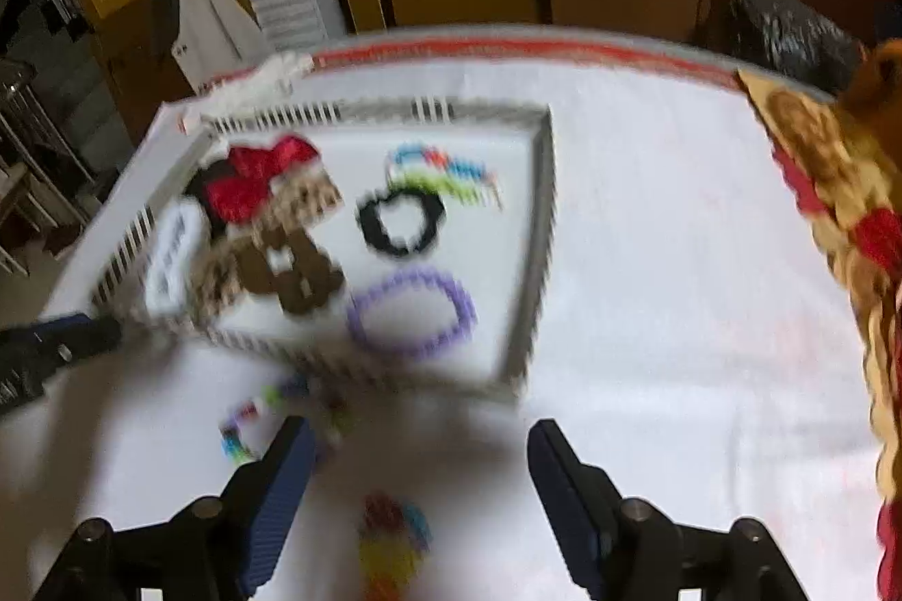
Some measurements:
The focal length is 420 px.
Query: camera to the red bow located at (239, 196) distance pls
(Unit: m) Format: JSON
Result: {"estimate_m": 0.301}
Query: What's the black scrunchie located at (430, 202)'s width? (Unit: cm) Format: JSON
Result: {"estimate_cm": 5.7}
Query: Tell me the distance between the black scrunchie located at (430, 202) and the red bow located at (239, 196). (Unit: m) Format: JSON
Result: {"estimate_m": 0.152}
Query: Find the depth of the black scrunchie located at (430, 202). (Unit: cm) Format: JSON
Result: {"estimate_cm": 27.9}
